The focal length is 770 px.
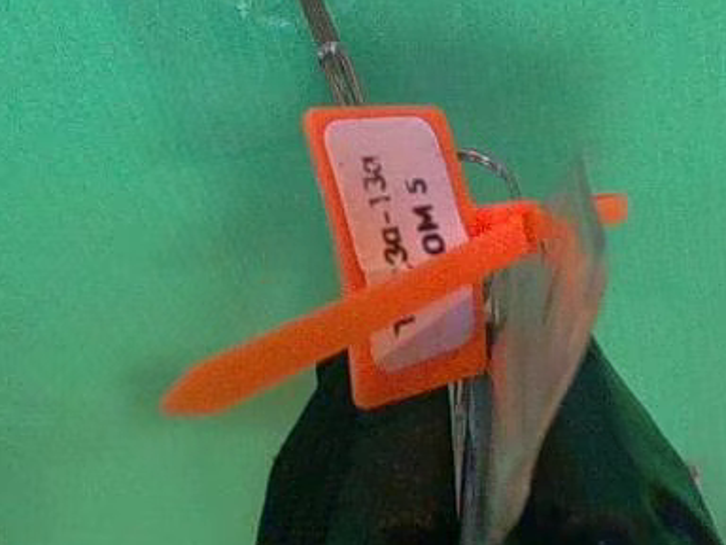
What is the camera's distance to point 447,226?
0.273 feet

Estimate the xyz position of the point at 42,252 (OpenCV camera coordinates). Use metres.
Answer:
(-0.057, -0.004, 0.139)

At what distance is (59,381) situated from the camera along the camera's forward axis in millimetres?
154

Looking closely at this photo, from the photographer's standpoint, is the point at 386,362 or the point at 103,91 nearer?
the point at 386,362

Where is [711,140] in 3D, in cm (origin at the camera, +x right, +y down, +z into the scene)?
(6.0, -2.3, 13.1)

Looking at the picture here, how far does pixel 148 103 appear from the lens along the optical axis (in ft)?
0.414

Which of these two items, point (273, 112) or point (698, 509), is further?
point (273, 112)

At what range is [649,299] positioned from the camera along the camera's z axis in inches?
5.80

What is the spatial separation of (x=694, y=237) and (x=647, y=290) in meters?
0.013

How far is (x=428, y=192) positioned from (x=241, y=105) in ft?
0.173

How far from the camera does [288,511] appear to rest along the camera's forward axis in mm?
68

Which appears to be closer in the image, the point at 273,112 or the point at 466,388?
the point at 466,388

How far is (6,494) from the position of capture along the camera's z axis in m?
0.169

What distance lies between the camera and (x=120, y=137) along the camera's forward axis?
0.129 metres

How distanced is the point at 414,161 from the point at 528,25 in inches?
1.88

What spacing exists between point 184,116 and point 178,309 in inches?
1.49

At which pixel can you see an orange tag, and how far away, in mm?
[396, 256], 80 mm

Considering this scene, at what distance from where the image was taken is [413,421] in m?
0.072
